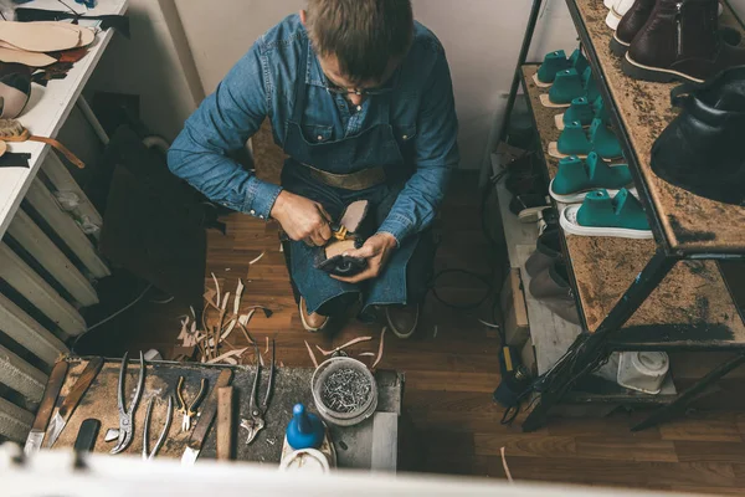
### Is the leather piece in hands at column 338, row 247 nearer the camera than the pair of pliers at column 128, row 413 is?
no

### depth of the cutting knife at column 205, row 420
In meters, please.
1.20 m

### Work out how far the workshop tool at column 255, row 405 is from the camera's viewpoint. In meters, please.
1.21 m

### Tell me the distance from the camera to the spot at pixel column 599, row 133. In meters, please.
1.36 m

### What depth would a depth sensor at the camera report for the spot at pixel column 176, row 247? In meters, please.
1.74 m

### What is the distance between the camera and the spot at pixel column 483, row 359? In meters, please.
1.71 m

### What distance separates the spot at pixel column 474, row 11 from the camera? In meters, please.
1.59 m

